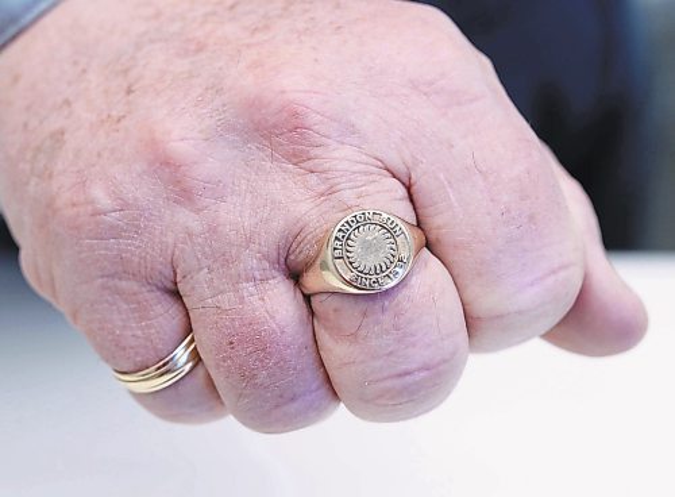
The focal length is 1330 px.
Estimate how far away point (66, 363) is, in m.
0.282
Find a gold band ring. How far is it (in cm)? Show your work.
Pixel: (363, 254)
Endpoints: (300, 282), (420, 230)
Size in the image = sqrt((420 - 300)^2 + (282 - 230)^2) = 131 px
True size ≈ 2.1 cm
Depth = focal length * true size / size in the image = 1330 * 2.1 / 131 = 21.3 cm
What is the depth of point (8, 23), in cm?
24.2
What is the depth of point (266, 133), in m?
0.218
